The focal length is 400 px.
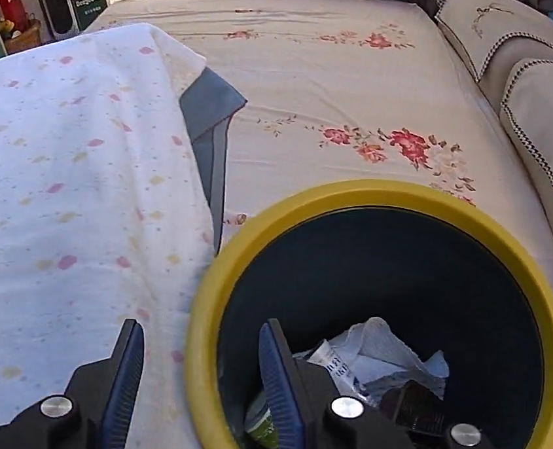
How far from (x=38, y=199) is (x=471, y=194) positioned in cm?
98.6

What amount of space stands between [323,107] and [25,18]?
182.2cm

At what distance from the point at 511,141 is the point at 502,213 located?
343 mm

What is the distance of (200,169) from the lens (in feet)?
1.448

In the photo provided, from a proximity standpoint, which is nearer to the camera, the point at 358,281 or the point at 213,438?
the point at 213,438

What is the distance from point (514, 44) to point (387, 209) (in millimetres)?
1193

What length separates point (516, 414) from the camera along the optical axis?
198 millimetres

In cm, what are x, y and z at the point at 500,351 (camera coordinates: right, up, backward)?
(16.3, -8.7, -24.4)

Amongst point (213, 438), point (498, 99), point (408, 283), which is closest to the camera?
point (213, 438)

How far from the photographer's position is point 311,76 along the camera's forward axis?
1305 mm

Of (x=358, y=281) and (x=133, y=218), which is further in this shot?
(x=358, y=281)

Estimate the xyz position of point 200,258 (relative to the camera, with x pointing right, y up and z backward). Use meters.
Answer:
(-0.046, -0.021, -0.242)

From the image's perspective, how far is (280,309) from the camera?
0.293m

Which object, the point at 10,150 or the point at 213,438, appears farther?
the point at 10,150

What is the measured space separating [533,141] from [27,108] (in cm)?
110.9

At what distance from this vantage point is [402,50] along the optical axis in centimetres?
148.0

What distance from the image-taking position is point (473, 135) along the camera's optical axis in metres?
1.115

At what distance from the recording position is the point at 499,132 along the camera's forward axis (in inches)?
44.61

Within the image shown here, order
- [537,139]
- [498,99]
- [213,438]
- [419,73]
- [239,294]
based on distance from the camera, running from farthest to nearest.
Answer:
[419,73]
[498,99]
[537,139]
[239,294]
[213,438]

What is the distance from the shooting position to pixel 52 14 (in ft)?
5.962

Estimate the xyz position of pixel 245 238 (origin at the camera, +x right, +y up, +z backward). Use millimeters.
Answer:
(-19, -8, -238)

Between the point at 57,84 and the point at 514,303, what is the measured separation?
36.8cm

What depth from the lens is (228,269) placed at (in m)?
0.225
